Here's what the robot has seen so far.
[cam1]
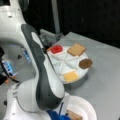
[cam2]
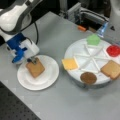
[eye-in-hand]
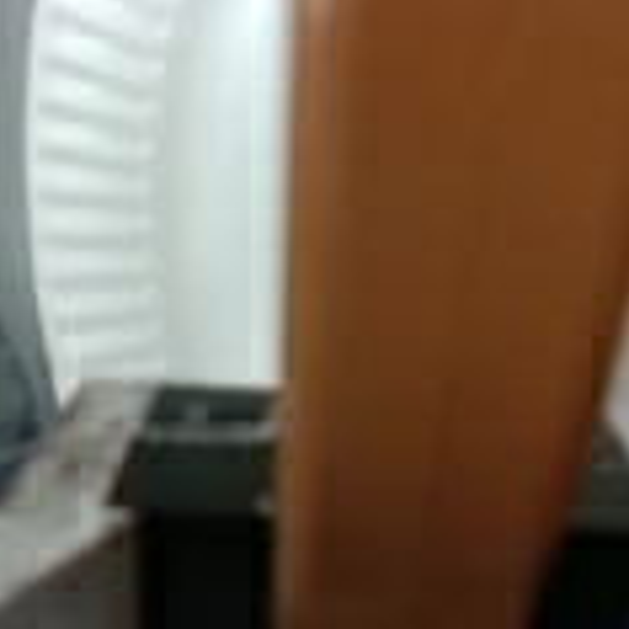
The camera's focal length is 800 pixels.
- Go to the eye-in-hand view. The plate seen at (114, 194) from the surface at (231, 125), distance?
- about 3.0 cm
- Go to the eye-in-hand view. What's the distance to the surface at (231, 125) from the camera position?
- about 15.5 cm
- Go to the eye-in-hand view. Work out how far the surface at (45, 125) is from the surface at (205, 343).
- about 5.5 cm
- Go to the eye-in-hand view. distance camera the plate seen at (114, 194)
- about 16.7 cm
